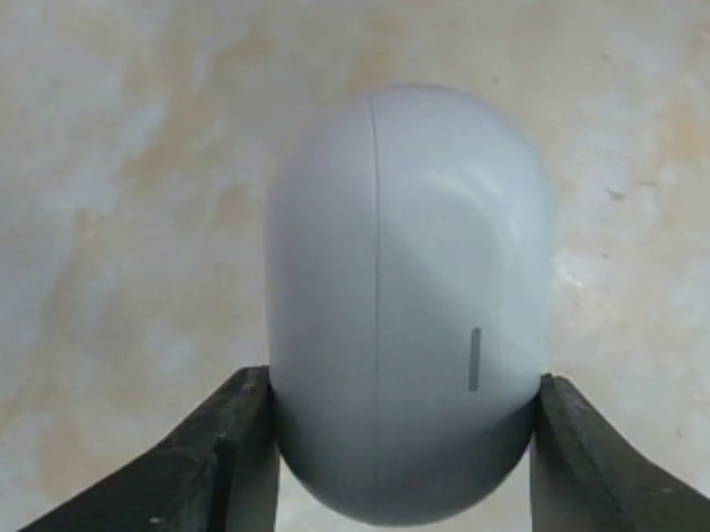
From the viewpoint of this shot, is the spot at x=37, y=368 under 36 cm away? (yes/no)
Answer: Yes
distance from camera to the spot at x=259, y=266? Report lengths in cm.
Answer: 24.6 cm
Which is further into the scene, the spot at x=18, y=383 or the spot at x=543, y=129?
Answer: The spot at x=543, y=129
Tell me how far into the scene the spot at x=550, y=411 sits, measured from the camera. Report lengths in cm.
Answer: 12.6 cm
